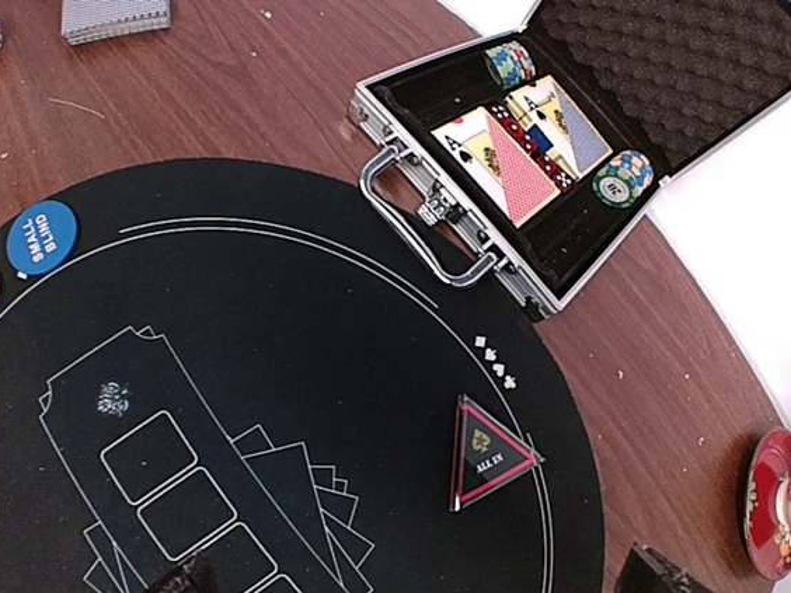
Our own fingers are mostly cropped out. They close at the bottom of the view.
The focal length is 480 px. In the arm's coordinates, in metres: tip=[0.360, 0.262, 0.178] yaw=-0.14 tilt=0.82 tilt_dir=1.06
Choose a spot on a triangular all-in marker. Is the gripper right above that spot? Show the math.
Triangular all-in marker: pixel (491, 456)
Going straight down, the gripper lands at: (315, 530)
Error right in the image ≈ 0.105 m
Error up in the image ≈ 0.042 m
Image right, in the arm's axes = (cos(yaw), sin(yaw)) = (cos(-0.14), sin(-0.14)) = (0.990, -0.140)
Image up, in the arm's axes = (-sin(yaw), cos(yaw)) = (0.140, 0.990)
Move = error right · image right + error up · image up = 0.105 · (0.990, -0.140) + 0.042 · (0.140, 0.990) = (0.110, 0.027) m
Goal = tip + move = (0.360, 0.262) + (0.110, 0.027) = (0.470, 0.289) m
Distance to move = √(0.110² + 0.027²) = 0.113 m
Lined up (within 0.02 m)? 0.113 ≥ 0.02, so no
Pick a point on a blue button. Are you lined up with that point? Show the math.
Blue button: pixel (42, 234)
Going straight down, the gripper lands at: (315, 530)
Error right in the image ≈ -0.179 m
Error up in the image ≈ 0.151 m
Image right, in the arm's axes = (cos(yaw), sin(yaw)) = (cos(-0.14), sin(-0.14)) = (0.990, -0.140)
Image up, in the arm's axes = (-sin(yaw), cos(yaw)) = (0.140, 0.990)
Move = error right · image right + error up · image up = -0.179 · (0.990, -0.140) + 0.151 · (0.140, 0.990) = (-0.156, 0.175) m
Goal = tip + move = (0.360, 0.262) + (-0.156, 0.175) = (0.204, 0.437) m
Distance to move = √((-0.156)² + 0.175²) = 0.234 m
Lined up (within 0.02 m)? 0.234 ≥ 0.02, so no
